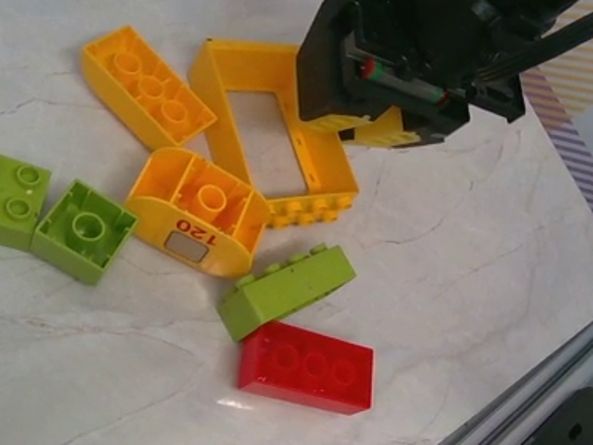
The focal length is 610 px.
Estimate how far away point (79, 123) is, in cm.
29.2
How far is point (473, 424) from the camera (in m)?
0.361
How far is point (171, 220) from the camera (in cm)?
26.4
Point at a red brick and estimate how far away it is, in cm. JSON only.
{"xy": [308, 369], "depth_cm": 28.7}
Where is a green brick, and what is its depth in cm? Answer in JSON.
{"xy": [284, 290], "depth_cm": 28.4}
